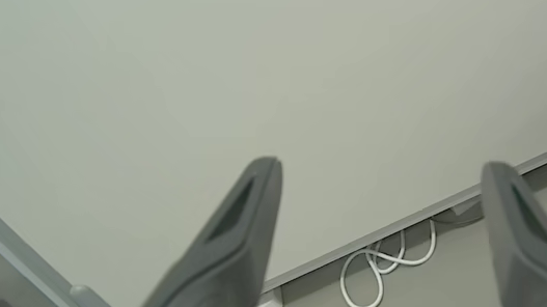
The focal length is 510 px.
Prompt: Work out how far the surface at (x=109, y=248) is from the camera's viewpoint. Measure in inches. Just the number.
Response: 38.3

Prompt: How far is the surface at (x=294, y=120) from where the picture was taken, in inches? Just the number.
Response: 31.2

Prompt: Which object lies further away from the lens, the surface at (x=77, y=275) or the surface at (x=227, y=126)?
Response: surface at (x=77, y=275)

